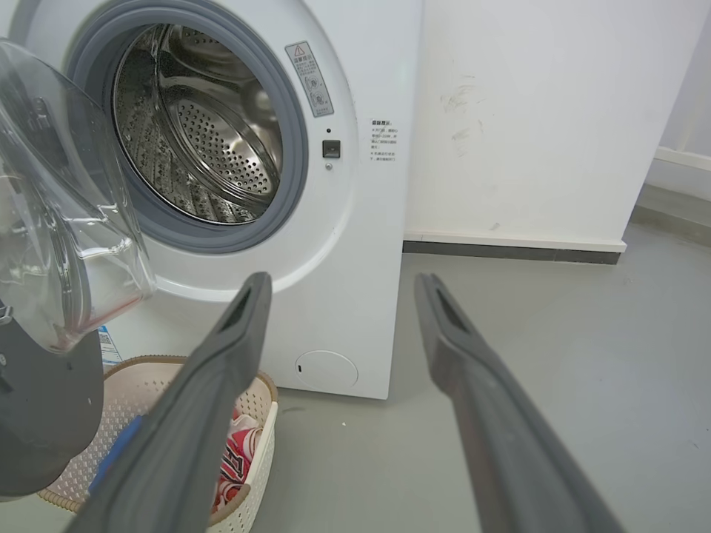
does the surface at (186, 258) exceed 1000 millimetres in distance from the camera
1. No
2. Yes
Answer: 1. No
How far does the camera sit from the surface at (311, 180)?
1. 478 millimetres
2. 243 millimetres
Answer: 1. 478 millimetres
Which is at a greater distance from the camera, the surface at (374, 431) or the surface at (445, 140)?
1. the surface at (445, 140)
2. the surface at (374, 431)
Answer: 1. the surface at (445, 140)
